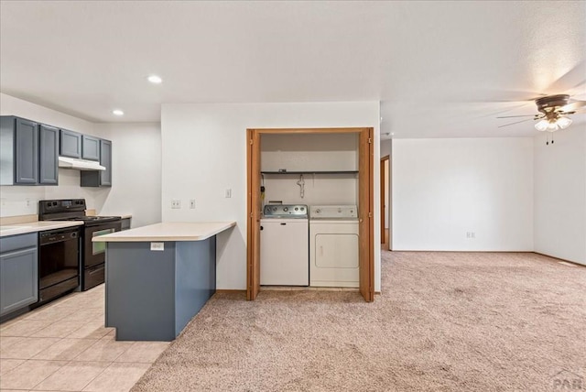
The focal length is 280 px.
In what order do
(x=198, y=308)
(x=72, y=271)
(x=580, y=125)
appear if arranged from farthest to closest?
(x=580, y=125) > (x=72, y=271) > (x=198, y=308)

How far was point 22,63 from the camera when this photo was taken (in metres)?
2.44

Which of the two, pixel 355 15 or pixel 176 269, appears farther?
pixel 176 269

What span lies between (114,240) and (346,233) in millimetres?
2633

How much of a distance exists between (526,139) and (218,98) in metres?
6.21

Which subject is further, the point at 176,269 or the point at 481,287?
the point at 481,287

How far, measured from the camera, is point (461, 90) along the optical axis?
3.07m

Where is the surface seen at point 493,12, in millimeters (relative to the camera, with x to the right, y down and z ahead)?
(1249, -1141, 1742)

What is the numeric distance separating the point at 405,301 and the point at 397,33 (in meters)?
2.75

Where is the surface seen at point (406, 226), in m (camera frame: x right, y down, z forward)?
(2.39, 0.65, 5.93)

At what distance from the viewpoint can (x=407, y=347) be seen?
7.50 feet

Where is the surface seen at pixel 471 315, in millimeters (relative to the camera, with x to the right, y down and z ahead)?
(1825, 1224, 2873)

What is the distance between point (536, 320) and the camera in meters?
2.77

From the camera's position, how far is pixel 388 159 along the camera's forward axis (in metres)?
6.12

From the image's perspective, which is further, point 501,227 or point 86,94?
point 501,227

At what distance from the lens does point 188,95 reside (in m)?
3.23

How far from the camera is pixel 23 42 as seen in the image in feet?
6.84

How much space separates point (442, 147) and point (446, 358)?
4.83m

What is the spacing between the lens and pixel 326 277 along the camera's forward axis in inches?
148

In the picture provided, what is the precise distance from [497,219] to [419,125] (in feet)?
9.65

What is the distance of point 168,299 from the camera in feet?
7.93

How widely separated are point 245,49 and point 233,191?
69.8 inches

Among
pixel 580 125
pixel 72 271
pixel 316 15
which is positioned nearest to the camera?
pixel 316 15
